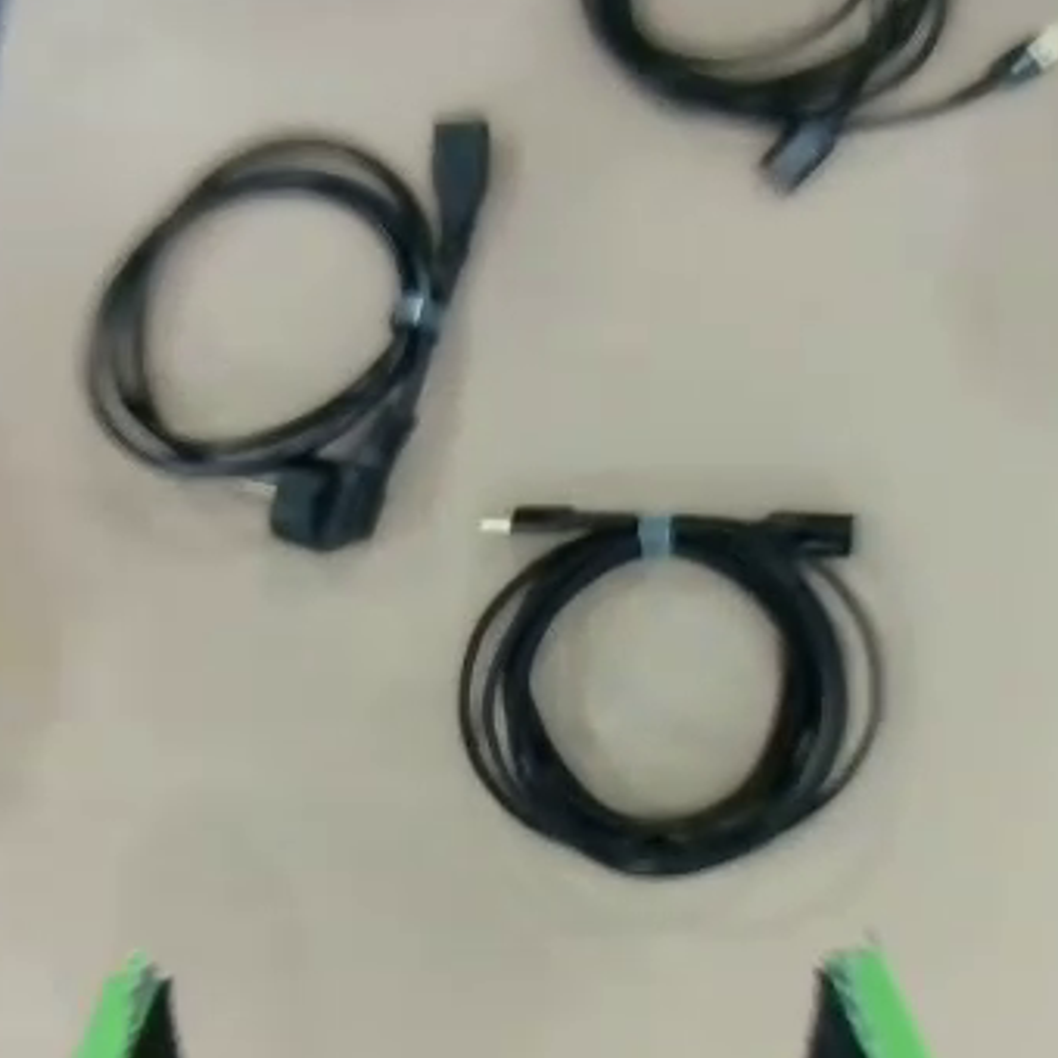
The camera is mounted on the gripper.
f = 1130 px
1. The banded coil — how wide is it in reality? Answer in centimetres. Just the number.
16.0
2. From the camera, how far is the banded coil? Answer in centimetres. Just the number.
42.3
